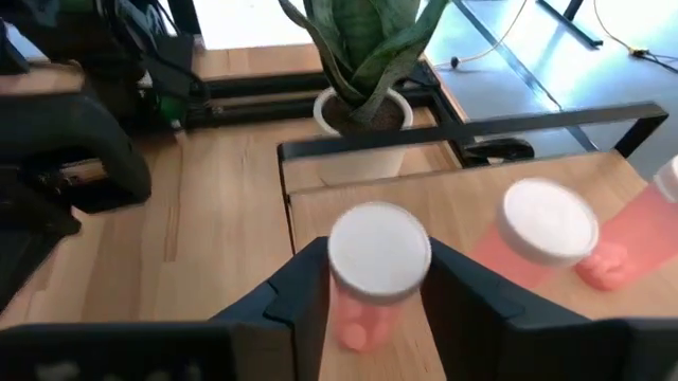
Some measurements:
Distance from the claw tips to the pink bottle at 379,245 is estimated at 0.9 inches.
